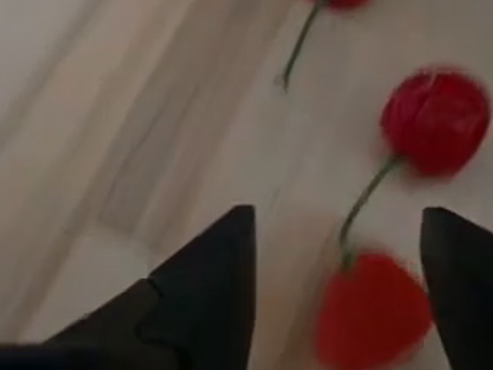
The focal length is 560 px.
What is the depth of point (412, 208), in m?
0.14
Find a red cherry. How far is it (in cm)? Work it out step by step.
Location: (371, 315)
Edges: (320, 360), (409, 271)
Span in pixels = √((409 - 320)² + (360 - 271)²) = 126 px
Actual span ≈ 2.7 cm
Depth = focal length · actual span / span in pixels = 560 · 2.7 / 126 = 12.0 cm
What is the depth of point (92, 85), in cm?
14.9
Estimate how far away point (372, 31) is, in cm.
15.7
